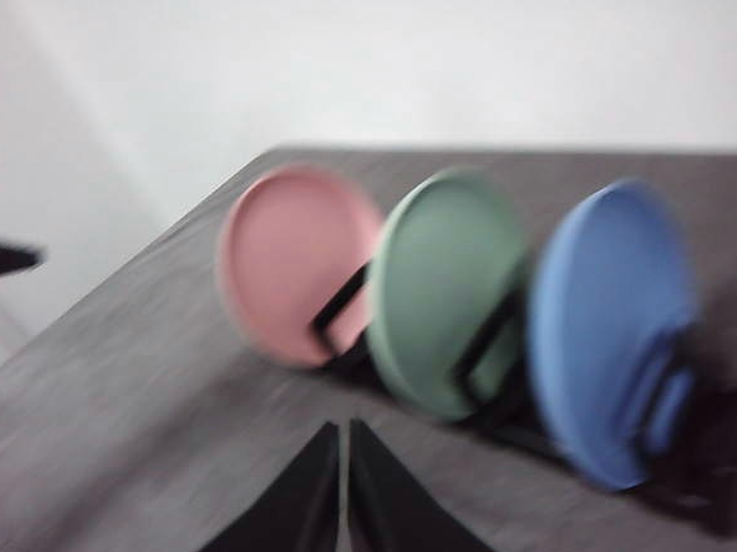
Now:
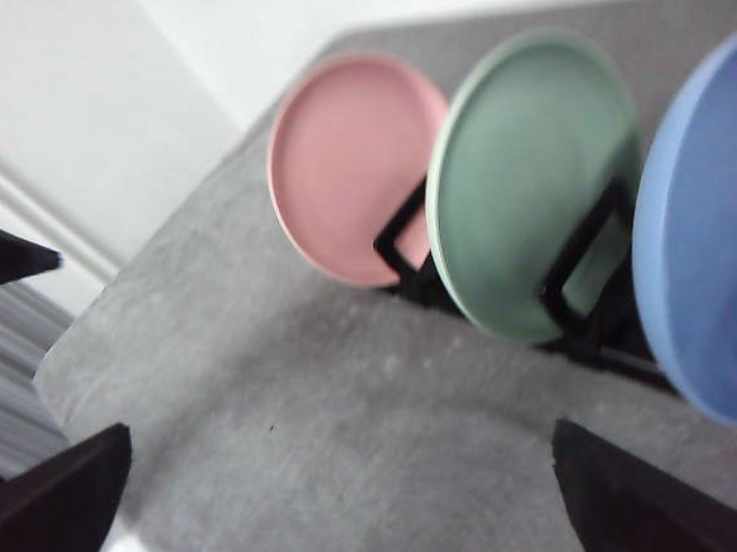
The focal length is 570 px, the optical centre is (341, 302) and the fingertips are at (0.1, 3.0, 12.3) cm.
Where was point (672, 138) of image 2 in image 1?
[561, 252]
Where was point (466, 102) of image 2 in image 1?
[402, 214]
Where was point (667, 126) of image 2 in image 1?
[556, 247]
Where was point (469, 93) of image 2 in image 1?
[406, 206]
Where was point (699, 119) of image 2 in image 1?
[579, 244]
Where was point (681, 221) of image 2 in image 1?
[566, 320]
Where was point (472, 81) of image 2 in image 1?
[408, 198]
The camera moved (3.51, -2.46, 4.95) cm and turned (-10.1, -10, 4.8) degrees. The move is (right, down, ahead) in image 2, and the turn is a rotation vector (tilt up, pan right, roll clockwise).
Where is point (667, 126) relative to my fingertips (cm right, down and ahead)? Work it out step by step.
In image 1: (556, 247)
Lens distortion: small
Without the rotation = (556, 247) rotated by (10.1, 10, -4.8) degrees = (680, 108)
Parallax in y = 108 - 126 = -18 px
Pixels from centre = 108 - 302 = -194 px
Depth = (focal length · move down - pixels from centre · move ahead) / parallax = (570 · (-2.46) - (-194) · 4.95) / (-18) = (-1402.2 - (-960.3)) / (-18) = -441.9 / (-18) = 24.5 cm
Right of the camera = (x - centre x) · depth / focal length = (667 - 341) · 24.5 / 570 = 14.0 cm
Down from the camera = (y - centre y) · depth / focal length = (126 - 302) · 24.5 / 570 = -7.6 cm
Offset = (right, down, depth) - fingertips = (14.0, -7.6, 24.5) - (0.1, 3.0, 12.3) = (13.9, -10.6, 12.2) cm
Would the fingertips close on that exact spot? no
